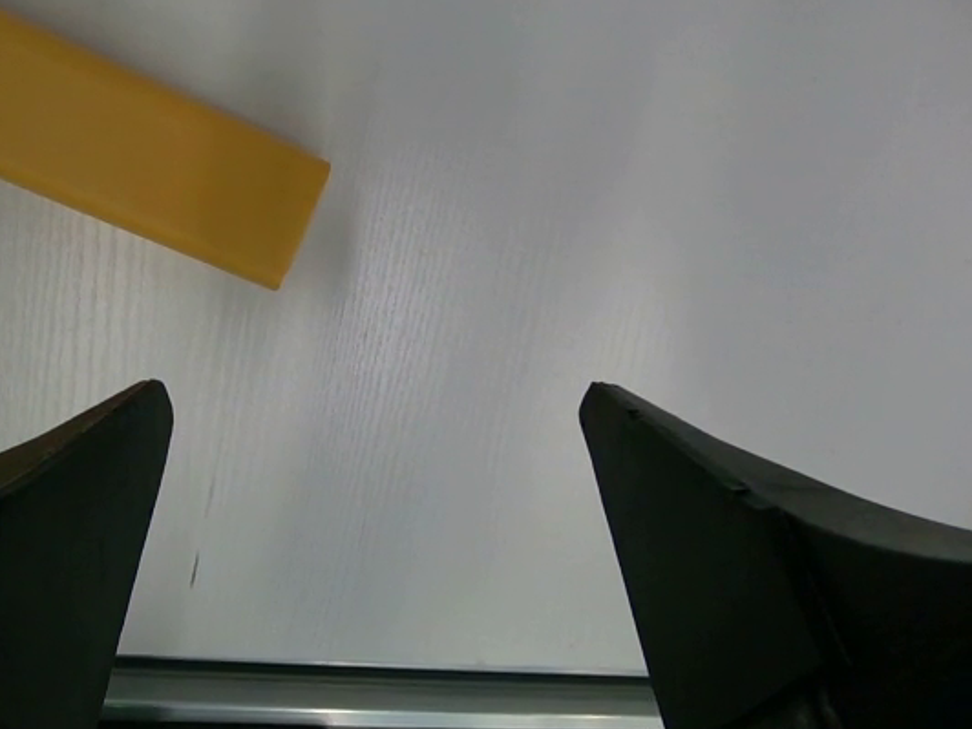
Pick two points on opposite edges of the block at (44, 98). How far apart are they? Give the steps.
Actual size ~ 4.9 cm
Opposite edges: (7, 179), (69, 45)
Size in pixels = sqrt((69 - 7)**2 + (179 - 45)**2) = 148 px
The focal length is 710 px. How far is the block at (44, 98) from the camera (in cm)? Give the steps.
Distance from the camera = focal length * actual size / size in pixels = 710 * 4.9 / 148 = 23.5 cm
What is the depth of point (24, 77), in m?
0.23
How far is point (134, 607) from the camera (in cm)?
29.5
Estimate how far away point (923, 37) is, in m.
0.31
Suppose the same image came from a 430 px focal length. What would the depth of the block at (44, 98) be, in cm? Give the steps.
Distance from the camera = focal length * actual size / size in pixels = 430 * 4.9 / 148 = 14.2 cm
